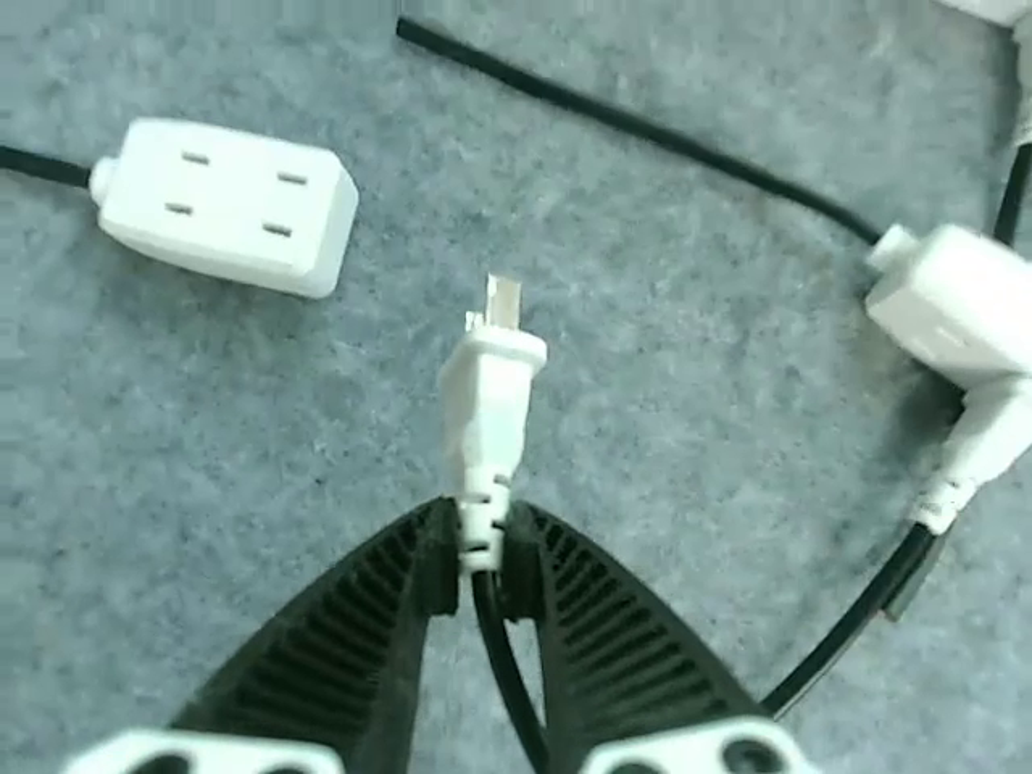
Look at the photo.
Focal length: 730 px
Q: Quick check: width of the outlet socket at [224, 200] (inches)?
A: 1.2 inches
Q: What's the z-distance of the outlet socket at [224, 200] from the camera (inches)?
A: 6.0 inches
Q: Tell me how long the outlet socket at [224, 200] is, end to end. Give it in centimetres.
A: 5.7 centimetres
